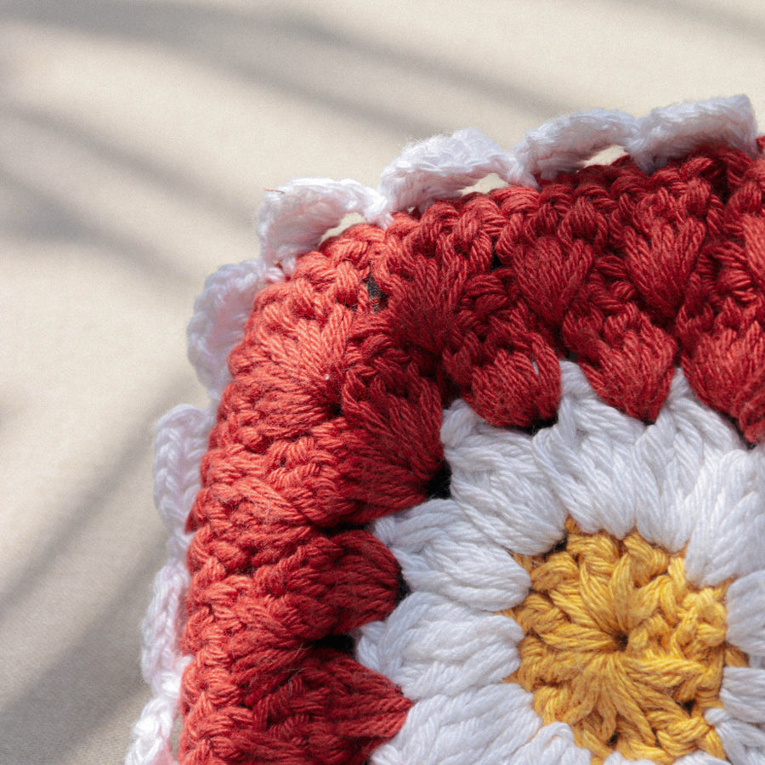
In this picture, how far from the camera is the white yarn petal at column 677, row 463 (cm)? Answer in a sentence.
The camera sees the white yarn petal at column 677, row 463 at a depth of 13.4 cm.
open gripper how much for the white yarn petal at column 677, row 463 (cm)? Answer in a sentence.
A grasp on the white yarn petal at column 677, row 463 requires a jaw opening of about 0.8 cm.
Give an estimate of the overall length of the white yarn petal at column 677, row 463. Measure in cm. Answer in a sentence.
Physically, the white yarn petal at column 677, row 463 is about 1.5 cm in length.
